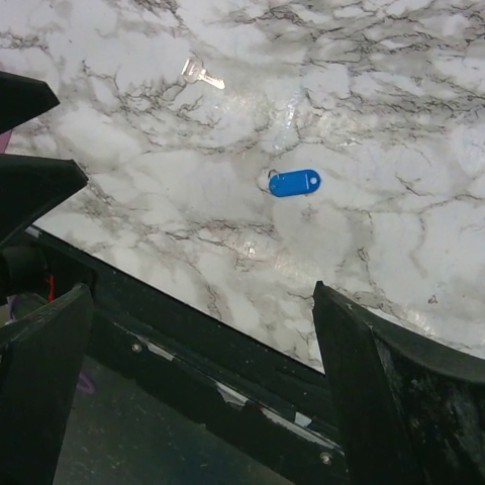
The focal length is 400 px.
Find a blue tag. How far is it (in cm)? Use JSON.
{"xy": [299, 182], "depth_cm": 37.3}
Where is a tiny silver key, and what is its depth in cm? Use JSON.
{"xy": [193, 71], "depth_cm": 41.1}
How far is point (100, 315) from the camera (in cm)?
50.0
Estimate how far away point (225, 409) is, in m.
0.436
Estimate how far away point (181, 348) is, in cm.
45.6
